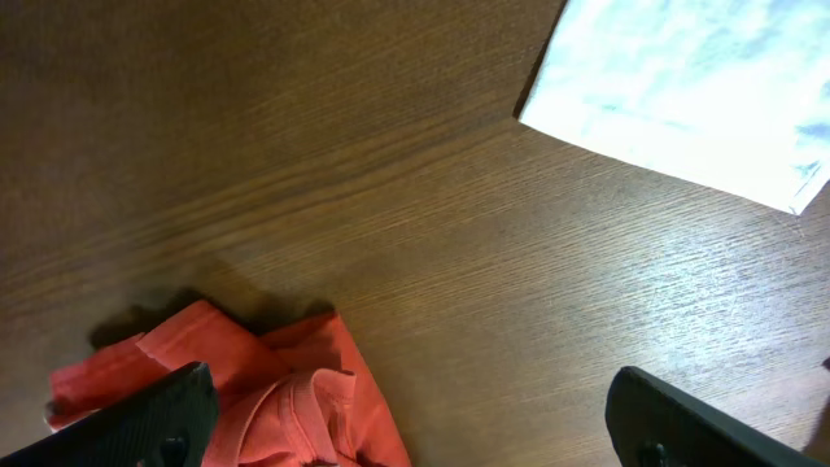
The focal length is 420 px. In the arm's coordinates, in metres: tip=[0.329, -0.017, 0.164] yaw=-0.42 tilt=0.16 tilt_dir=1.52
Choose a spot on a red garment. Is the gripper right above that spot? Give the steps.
Red garment: pixel (306, 417)
Where the gripper would land: (428, 210)
Offset right in the picture ≈ -0.067 m
Offset up in the picture ≈ -0.110 m
Picture right, in the arm's axes = (cos(yaw), sin(yaw)) = (cos(-0.42), sin(-0.42)) = (0.913, -0.408)
Picture up, in the arm's axes = (-sin(yaw), cos(yaw)) = (0.408, 0.913)
Move = offset right · picture right + offset up · picture up = -0.067 · (0.913, -0.408) + (-0.110) · (0.408, 0.913) = (-0.106, -0.073) m
New position = tip + move = (0.329, -0.017) + (-0.106, -0.073) = (0.223, -0.090) m
Length of the move = √((-0.106)² + (-0.073)²) = 0.129 m
Lined up (within 0.02 m)? 0.129 ≥ 0.02, so no
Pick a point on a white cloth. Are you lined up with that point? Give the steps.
White cloth: pixel (681, 86)
Where the gripper would land: (428, 210)
Offset right in the picture ≈ 0.138 m
Offset up in the picture ≈ 0.075 m
Picture right, in the arm's axes = (cos(yaw), sin(yaw)) = (cos(-0.42), sin(-0.42)) = (0.913, -0.408)
Picture up, in the arm's axes = (-sin(yaw), cos(yaw)) = (0.408, 0.913)
Move = offset right · picture right + offset up · picture up = 0.138 · (0.913, -0.408) + 0.075 · (0.408, 0.913) = (0.157, 0.012) m
New position = tip + move = (0.329, -0.017) + (0.157, 0.012) = (0.486, -0.005) m
Length of the move = √(0.157² + 0.012²) = 0.157 m
Lined up (within 0.02 m)? 0.157 ≥ 0.02, so no
